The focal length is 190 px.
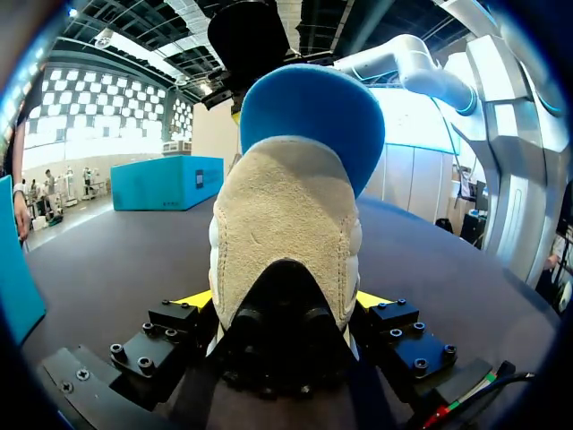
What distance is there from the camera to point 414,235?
12.22 inches

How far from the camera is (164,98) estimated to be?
4.39 metres

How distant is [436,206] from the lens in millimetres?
2136

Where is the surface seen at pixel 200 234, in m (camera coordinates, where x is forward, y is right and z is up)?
(0.297, -0.142, -0.025)

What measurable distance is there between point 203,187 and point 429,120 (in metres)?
2.03

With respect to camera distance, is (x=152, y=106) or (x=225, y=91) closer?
(x=225, y=91)

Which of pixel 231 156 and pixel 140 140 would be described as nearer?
pixel 231 156

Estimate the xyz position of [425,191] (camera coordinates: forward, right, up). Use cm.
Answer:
(213.8, 200.6, 40.0)

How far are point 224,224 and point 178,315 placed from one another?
4.8 centimetres

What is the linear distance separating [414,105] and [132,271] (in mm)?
2264

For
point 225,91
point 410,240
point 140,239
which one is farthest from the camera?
point 410,240

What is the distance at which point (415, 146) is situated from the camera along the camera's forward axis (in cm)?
146.0

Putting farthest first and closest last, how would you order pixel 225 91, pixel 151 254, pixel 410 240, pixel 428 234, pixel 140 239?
1. pixel 428 234
2. pixel 410 240
3. pixel 140 239
4. pixel 151 254
5. pixel 225 91

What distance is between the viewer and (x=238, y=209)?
0.256ft

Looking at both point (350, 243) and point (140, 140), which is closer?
point (350, 243)

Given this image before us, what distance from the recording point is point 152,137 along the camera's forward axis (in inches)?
171.60

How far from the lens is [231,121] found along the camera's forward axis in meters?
2.23

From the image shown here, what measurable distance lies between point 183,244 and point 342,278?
0.820ft

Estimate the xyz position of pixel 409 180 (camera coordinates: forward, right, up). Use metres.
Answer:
(2.158, 1.710, 0.532)

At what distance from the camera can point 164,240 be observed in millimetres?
260

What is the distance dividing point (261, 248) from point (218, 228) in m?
0.02

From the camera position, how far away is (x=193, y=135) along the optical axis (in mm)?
2395

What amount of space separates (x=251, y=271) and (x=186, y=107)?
686.5 centimetres
